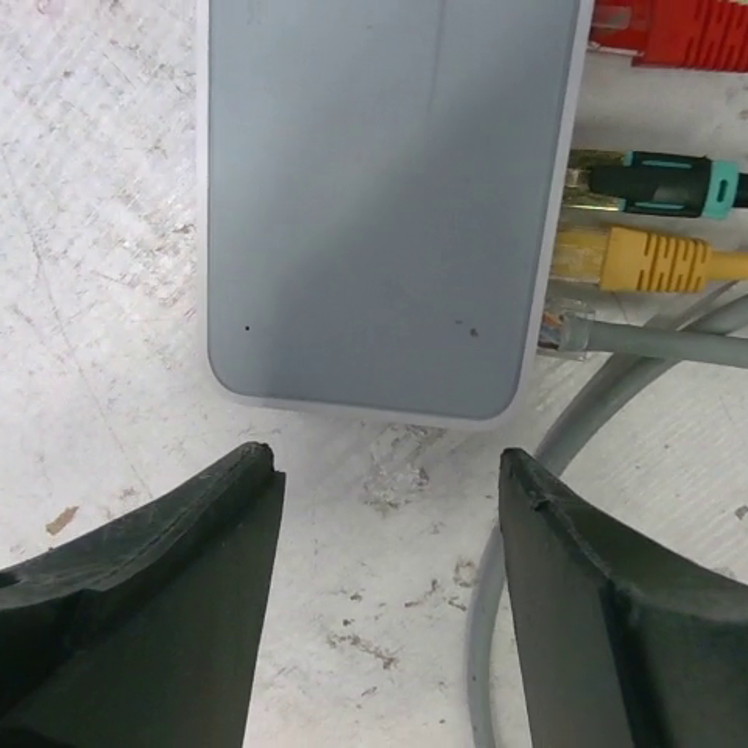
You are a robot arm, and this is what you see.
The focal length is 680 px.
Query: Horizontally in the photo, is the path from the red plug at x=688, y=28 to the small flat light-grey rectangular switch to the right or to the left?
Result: left
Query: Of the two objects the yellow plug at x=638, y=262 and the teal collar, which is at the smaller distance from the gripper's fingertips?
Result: the yellow plug
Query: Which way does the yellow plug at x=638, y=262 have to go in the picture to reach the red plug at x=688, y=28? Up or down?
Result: up
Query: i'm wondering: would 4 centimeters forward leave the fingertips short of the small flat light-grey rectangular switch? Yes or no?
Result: no
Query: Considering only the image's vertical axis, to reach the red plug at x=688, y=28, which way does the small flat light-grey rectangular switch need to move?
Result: up
